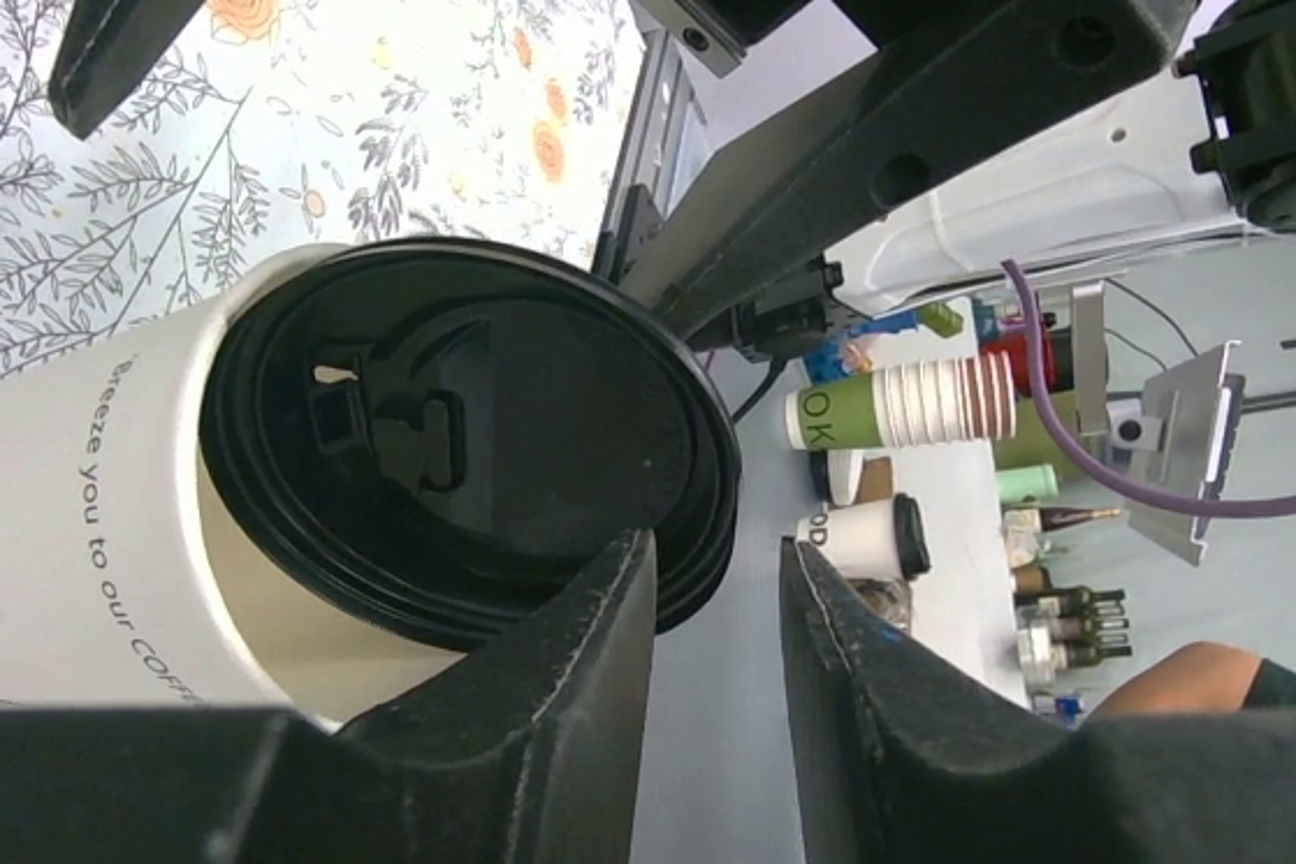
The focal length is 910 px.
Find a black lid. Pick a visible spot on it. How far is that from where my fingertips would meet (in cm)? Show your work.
Where the fingertips would meet: pixel (715, 553), depth: about 14.9 cm
Black lid: pixel (914, 561), depth: about 89.4 cm
Ahead = object depth - fingertip depth = 89.4 - 14.9 = 74.5 cm
Right of the fingertips: about 18.9 cm
Down from the fingertips: about 9.8 cm
Straight-line distance = sqrt(ahead^2 + right^2 + down^2) = sqrt(74.5^2 + 18.9^2 + 9.8^2) = 77.5 cm
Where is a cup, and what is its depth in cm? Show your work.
Pixel: (872, 540)
Edges: (855, 506), (868, 577)
Span in the image = sqrt((868 - 855)^2 + (577 - 506)^2) = 72 px
Real span: about 7.2 cm
Distance = focal length * real span / span in the image = 910 * 7.2 / 72 = 91.0 cm
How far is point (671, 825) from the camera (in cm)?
52.6
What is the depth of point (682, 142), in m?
0.750
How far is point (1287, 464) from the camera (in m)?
2.600
